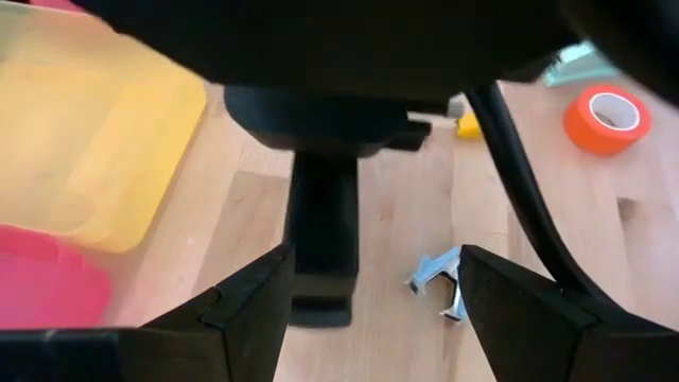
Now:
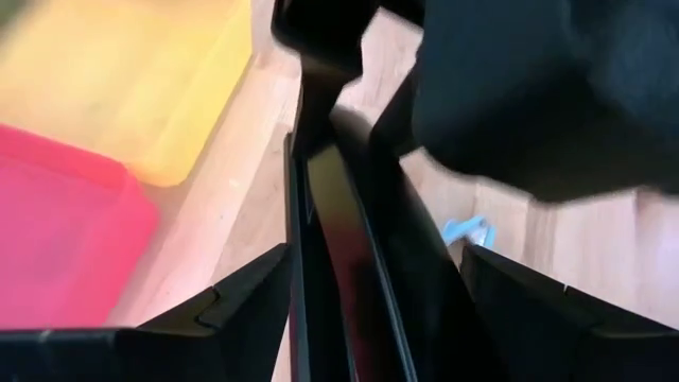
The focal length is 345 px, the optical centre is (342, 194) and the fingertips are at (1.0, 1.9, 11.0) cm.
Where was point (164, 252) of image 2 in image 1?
[120, 321]
